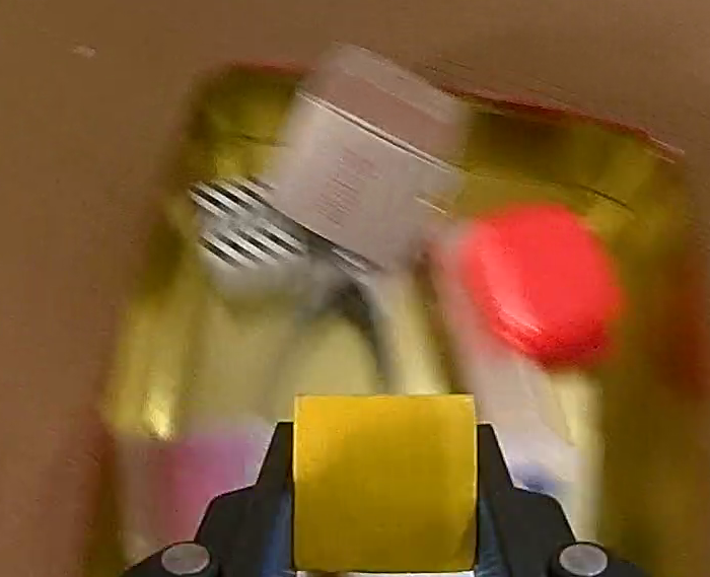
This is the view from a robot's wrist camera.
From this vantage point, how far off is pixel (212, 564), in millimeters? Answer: Roughly 77 millimeters.
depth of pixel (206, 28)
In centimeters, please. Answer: Roughly 27.6 centimeters.
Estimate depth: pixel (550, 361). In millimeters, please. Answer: Roughly 197 millimeters.
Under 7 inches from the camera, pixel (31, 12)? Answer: No.
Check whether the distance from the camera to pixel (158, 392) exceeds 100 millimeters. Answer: Yes.
